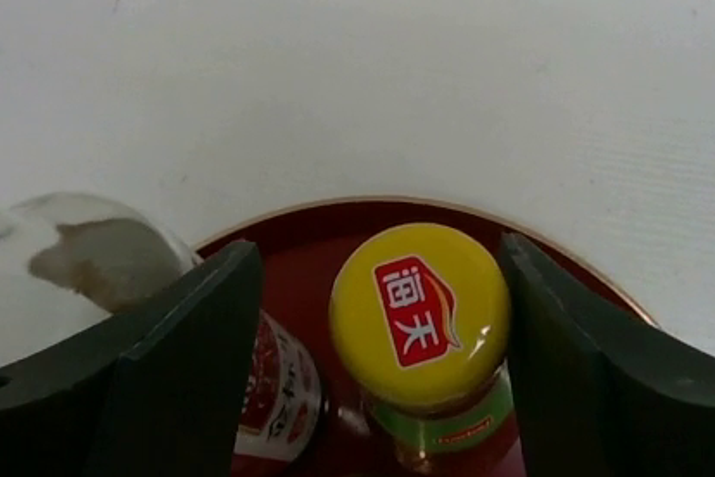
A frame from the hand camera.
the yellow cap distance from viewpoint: 5 inches
